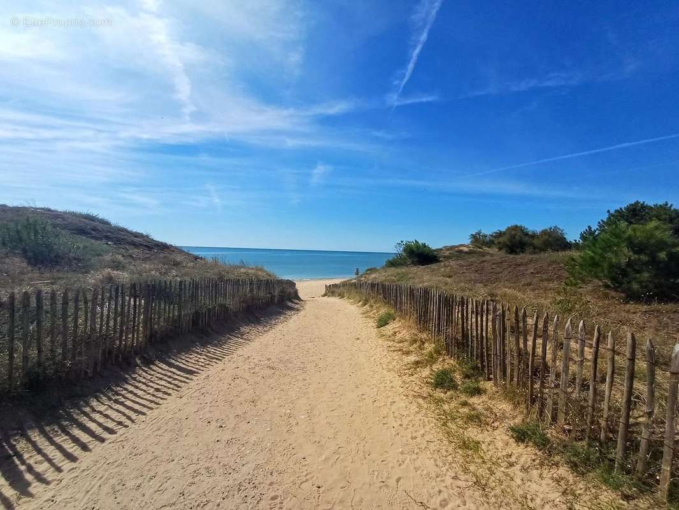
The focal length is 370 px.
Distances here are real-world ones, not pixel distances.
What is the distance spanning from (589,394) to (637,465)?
0.70 m

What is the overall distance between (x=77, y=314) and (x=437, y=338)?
21.5 feet

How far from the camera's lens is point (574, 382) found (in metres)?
4.77

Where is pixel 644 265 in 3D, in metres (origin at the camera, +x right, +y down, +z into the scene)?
(8.32, 0.29, 10.10)

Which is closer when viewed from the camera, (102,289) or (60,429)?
(60,429)

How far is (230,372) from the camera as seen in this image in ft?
23.5

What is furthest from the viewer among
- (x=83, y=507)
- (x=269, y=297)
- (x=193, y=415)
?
(x=269, y=297)

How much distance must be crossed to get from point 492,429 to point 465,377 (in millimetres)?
1594

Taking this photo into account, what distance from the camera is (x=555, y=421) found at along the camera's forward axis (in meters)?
4.29

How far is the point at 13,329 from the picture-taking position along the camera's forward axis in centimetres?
478

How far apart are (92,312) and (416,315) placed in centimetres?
728

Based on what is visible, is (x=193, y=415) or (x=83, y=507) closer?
(x=83, y=507)

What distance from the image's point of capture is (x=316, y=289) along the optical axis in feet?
129

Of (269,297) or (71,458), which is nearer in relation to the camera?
(71,458)

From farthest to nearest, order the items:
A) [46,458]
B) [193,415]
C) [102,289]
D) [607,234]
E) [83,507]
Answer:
[607,234]
[102,289]
[193,415]
[46,458]
[83,507]

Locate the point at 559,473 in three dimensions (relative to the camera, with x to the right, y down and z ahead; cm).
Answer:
(214, 213, 361)

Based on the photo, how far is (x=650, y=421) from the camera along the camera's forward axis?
10.5 ft

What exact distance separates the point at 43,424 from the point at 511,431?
18.4 feet

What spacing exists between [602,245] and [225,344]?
11242mm

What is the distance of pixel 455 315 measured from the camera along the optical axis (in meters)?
7.43

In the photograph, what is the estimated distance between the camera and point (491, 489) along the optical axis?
11.6ft

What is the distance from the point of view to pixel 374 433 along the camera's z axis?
4746mm

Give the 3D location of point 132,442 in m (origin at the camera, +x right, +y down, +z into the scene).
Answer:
(-2.39, 2.17, 4.27)
